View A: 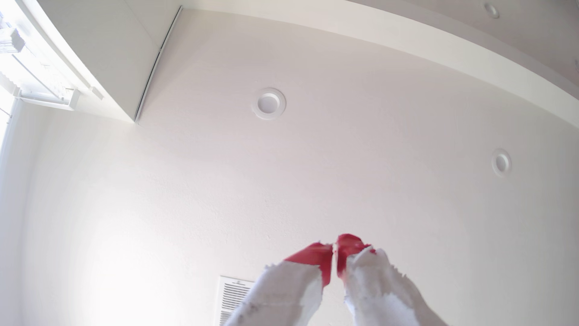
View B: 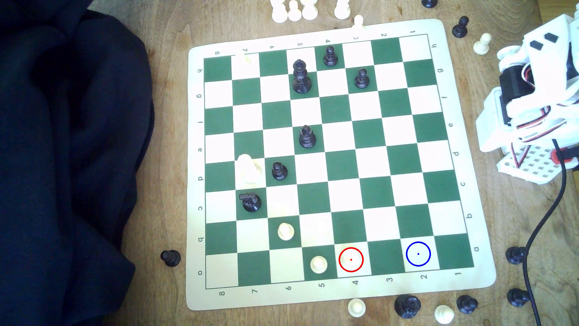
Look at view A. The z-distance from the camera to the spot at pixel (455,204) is 2.02 m.
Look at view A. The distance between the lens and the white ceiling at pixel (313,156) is 2.03 m.
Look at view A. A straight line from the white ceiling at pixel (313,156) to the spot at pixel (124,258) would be 1.26 m long.
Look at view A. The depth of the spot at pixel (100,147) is 2.01 m.
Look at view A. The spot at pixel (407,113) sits 2.10 m from the camera.
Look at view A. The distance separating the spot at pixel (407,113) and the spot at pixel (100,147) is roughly 1.90 m.
